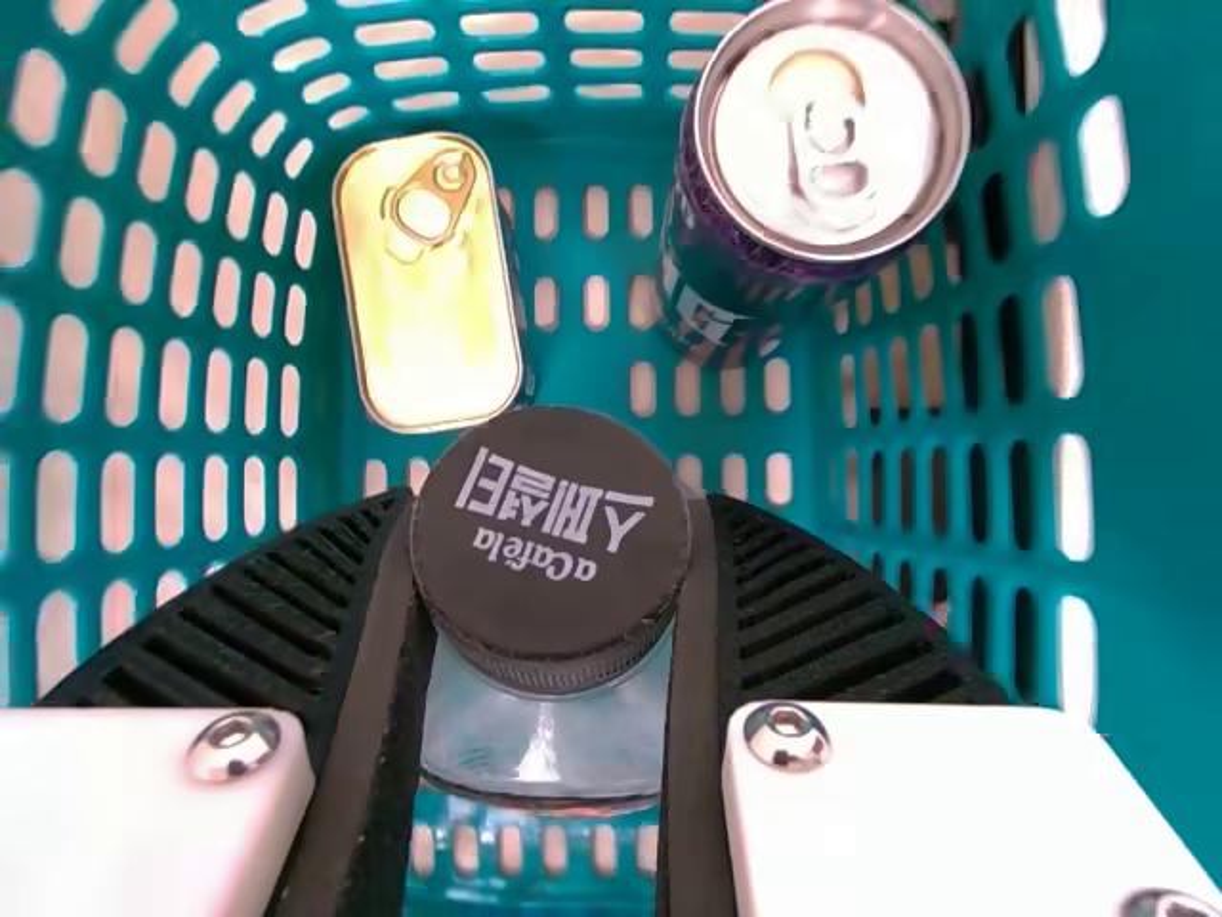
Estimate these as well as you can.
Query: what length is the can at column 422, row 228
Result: Measured end to end, the can at column 422, row 228 is approximately 10.1 cm.
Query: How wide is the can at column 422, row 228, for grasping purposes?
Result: To grasp the can at column 422, row 228, the gripper must open about 5.8 cm.
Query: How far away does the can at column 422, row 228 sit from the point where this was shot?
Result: Relative to the camera, the can at column 422, row 228 sits at a depth of 25.4 cm.
